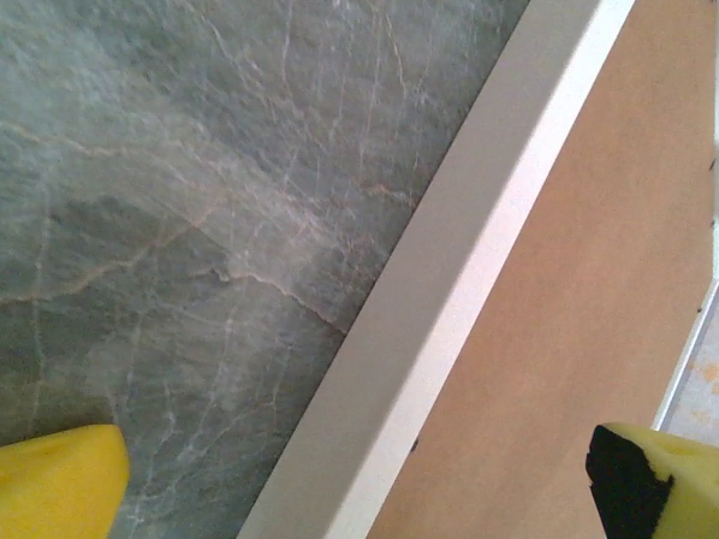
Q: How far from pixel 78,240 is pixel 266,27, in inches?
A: roughly 2.2 inches
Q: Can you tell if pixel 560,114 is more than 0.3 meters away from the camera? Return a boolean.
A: false
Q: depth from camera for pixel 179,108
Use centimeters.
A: roughly 8.8 centimeters
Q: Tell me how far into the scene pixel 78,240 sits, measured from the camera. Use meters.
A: roughly 0.081 meters
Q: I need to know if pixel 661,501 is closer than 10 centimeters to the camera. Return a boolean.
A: true
